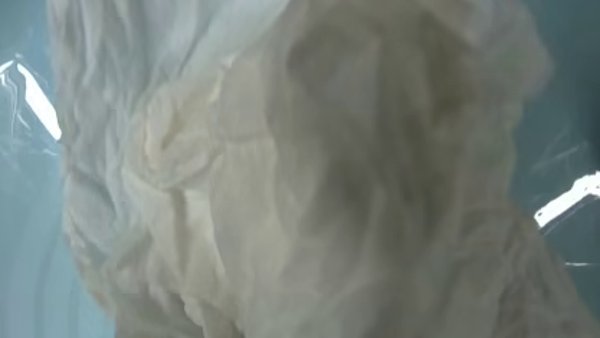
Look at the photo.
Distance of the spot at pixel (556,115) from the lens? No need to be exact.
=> 99 mm
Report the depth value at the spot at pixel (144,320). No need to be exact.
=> 95 mm
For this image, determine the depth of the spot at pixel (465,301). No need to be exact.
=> 97 mm
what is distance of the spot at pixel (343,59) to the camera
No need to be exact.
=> 92 mm
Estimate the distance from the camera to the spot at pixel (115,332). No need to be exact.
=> 96 mm
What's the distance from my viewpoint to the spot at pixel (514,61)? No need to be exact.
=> 94 mm
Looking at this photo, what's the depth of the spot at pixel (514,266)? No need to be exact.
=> 97 mm
